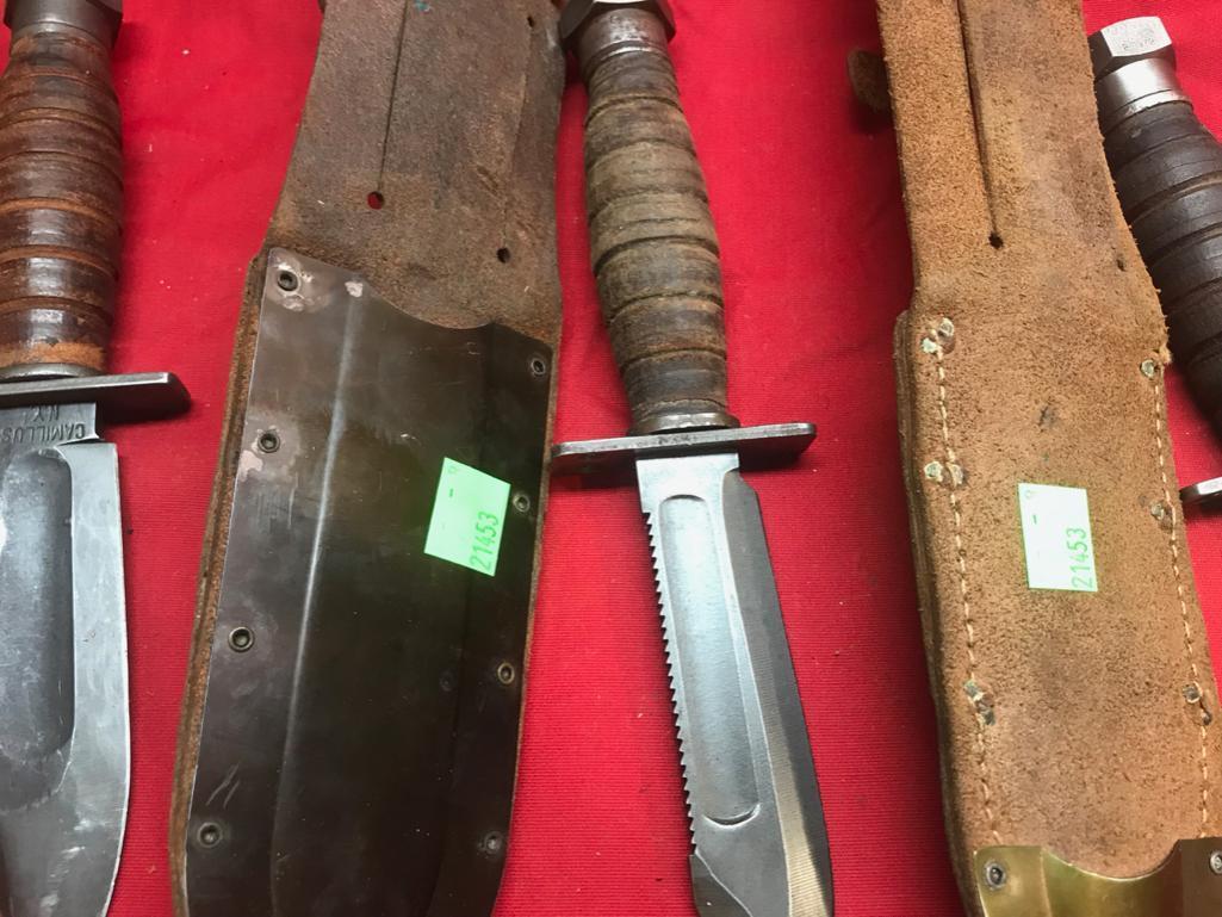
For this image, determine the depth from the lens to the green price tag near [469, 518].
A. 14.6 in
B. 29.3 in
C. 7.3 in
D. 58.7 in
A. 14.6 in
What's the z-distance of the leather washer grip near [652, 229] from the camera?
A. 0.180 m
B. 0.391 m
B. 0.391 m
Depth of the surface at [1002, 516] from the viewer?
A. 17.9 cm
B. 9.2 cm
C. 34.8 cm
C. 34.8 cm
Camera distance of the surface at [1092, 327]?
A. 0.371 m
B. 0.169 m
A. 0.371 m
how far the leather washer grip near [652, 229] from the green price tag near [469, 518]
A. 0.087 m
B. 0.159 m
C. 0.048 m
A. 0.087 m
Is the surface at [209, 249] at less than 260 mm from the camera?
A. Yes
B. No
B. No
